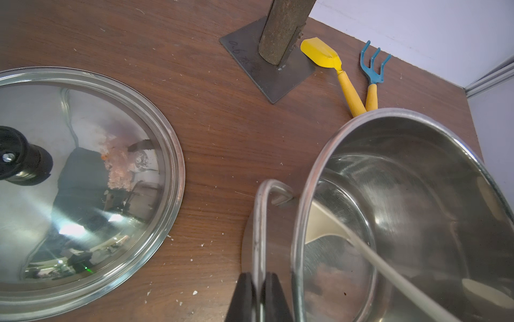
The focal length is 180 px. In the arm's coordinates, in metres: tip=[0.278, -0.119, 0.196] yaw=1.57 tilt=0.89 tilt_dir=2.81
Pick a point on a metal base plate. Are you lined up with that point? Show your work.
Metal base plate: pixel (250, 47)
Spot straight below the gripper: (257, 271)
Error right in the image: about 0.046 m, ignoring height (the point only appears left of the landing spot because of the viewpoint)
Error up in the image: about 0.362 m
Image right, in the arm's axes = (cos(yaw), sin(yaw)) = (cos(1.57), sin(1.57)) = (0.001, 1.000)
Image up, in the arm's axes = (-sin(yaw), cos(yaw)) = (-1.000, 0.001)
Move = error right * image right + error up * image up = 0.046 * (0.001, 1.000) + 0.362 * (-1.000, 0.001) = (-0.362, 0.046) m
New position = tip + move = (0.278, -0.119) + (-0.362, 0.046) = (-0.084, -0.073) m
Length of the move = sqrt((-0.362)^2 + 0.046^2) = 0.365 m
Lined up (within 0.02 m)? 0.365 >= 0.02, so no
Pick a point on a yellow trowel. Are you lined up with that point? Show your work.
Yellow trowel: pixel (322, 54)
Spot straight below the gripper: (257, 271)
Error right in the image: about 0.201 m
Error up in the image: about 0.371 m
Image right, in the arm's axes = (cos(yaw), sin(yaw)) = (cos(1.57), sin(1.57)) = (0.001, 1.000)
Image up, in the arm's axes = (-sin(yaw), cos(yaw)) = (-1.000, 0.001)
Move = error right * image right + error up * image up = 0.201 * (0.001, 1.000) + 0.371 * (-1.000, 0.001) = (-0.371, 0.201) m
New position = tip + move = (0.278, -0.119) + (-0.371, 0.201) = (-0.093, 0.082) m
Length of the move = sqrt((-0.371)^2 + 0.201^2) = 0.422 m
Lined up (within 0.02 m)? 0.422 >= 0.02, so no
